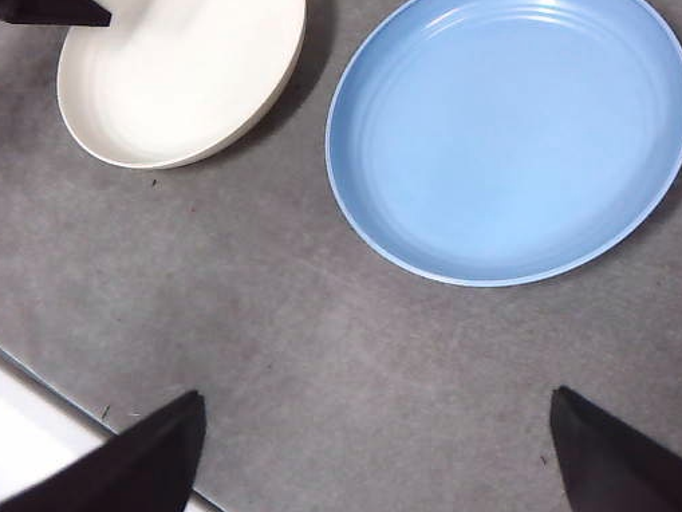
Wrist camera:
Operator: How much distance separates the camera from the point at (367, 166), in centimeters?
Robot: About 37.0 centimeters from the camera.
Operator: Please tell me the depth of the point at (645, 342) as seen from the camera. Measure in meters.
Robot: Its depth is about 0.290 meters.
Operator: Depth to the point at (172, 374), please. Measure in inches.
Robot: The camera is 15.1 inches from the point at (172, 374).
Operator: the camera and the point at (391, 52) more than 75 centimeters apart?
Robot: Nope
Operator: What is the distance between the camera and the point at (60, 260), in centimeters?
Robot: Approximately 44.5 centimeters.
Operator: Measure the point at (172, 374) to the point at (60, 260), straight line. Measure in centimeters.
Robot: Roughly 13.3 centimeters.
